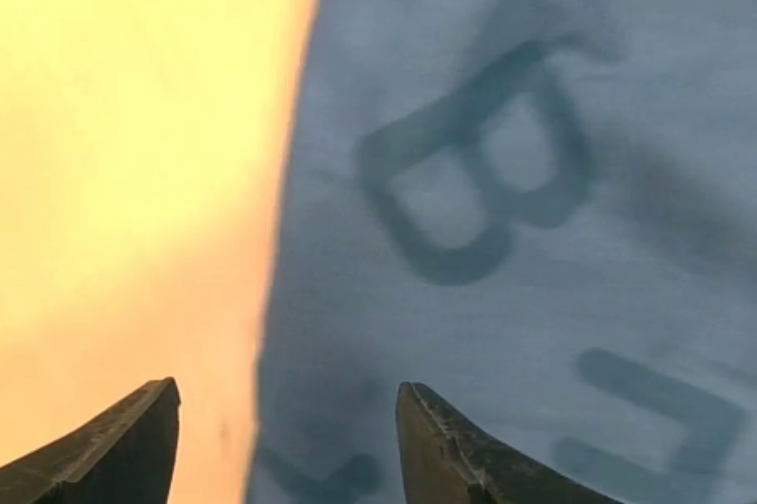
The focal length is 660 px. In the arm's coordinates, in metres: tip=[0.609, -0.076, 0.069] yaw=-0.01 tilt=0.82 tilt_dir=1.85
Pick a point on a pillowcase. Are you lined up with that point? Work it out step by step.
Pillowcase: pixel (525, 163)
Spot straight below the gripper: (333, 357)
Error right in the picture ≈ 0.050 m
Error up in the picture ≈ 0.053 m
Picture right, in the arm's axes = (cos(yaw), sin(yaw)) = (cos(-0.01), sin(-0.01)) = (1.000, -0.010)
Picture up, in the arm's axes = (-sin(yaw), cos(yaw)) = (0.010, 1.000)
Move = error right × picture right + error up × picture up = 0.050 × (1.000, -0.010) + 0.053 × (0.010, 1.000) = (0.051, 0.052) m
Goal = tip + move = (0.609, -0.076) + (0.051, 0.052) = (0.660, -0.024) m
Length of the move = √(0.051² + 0.052²) = 0.073 m
Lined up (within 0.02 m)? 0.073 ≥ 0.02, so no
